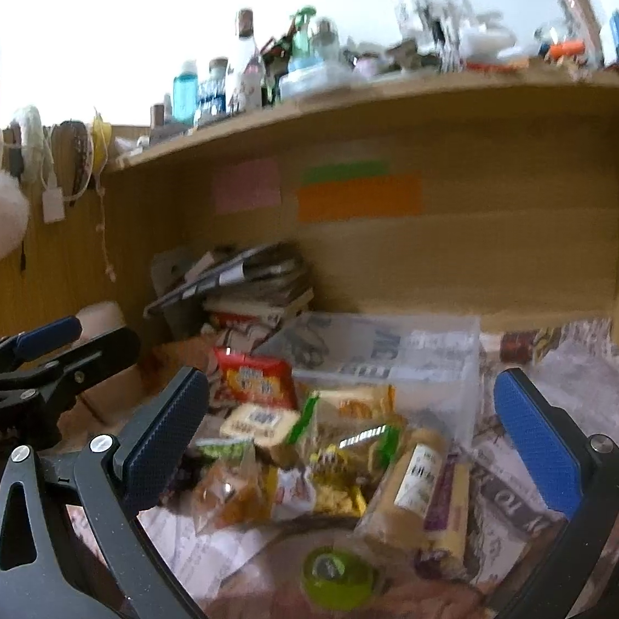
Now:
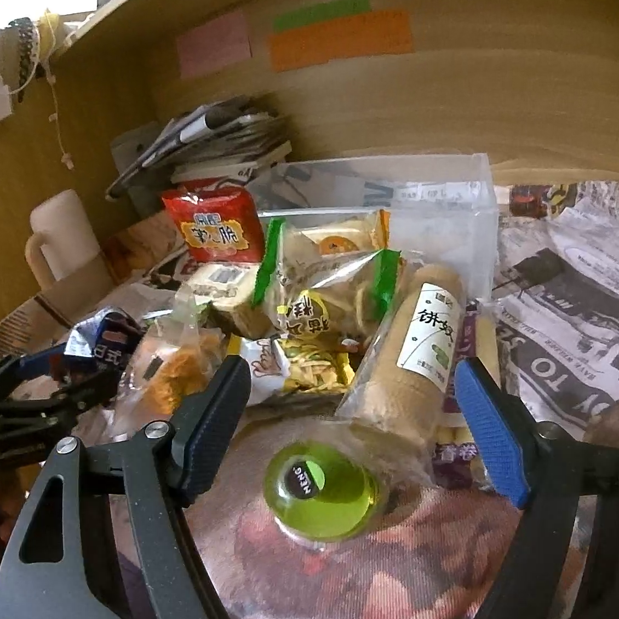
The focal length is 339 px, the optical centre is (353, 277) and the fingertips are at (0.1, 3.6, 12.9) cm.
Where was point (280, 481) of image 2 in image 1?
[314, 568]
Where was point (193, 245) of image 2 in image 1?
[234, 388]
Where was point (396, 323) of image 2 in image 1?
[395, 472]
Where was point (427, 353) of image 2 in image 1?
[414, 495]
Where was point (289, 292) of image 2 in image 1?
[320, 445]
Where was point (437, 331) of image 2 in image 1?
[423, 479]
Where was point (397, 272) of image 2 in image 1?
[399, 436]
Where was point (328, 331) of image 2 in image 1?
[347, 473]
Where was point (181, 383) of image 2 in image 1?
[244, 505]
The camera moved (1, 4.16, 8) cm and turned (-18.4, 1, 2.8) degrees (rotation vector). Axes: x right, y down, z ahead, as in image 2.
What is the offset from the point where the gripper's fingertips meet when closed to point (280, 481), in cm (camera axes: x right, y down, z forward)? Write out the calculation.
In image 1: (314, 568)
Lens distortion: too large to triangulate
Estimated depth ≈ 11.5 cm
Right of the camera ≈ -2.9 cm
Down from the camera ≈ 8.1 cm
From the fingertips = (right, down, depth) - fingertips = (-2.9, 8.1, 11.5) - (0.1, 3.6, 12.9) = (-3.0, 4.5, -1.4) cm
Between the fingers? no
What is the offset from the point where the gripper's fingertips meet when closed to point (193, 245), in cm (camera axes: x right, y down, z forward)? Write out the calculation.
In image 1: (234, 388)
Lens distortion: too large to triangulate
Estimated depth ≈ 26.8 cm
Right of the camera ≈ -13.8 cm
Down from the camera ≈ -2.7 cm
From the fingertips = (right, down, depth) - fingertips = (-13.8, -2.7, 26.8) - (0.1, 3.6, 12.9) = (-13.9, -6.3, 13.9) cm
Between the fingers? no
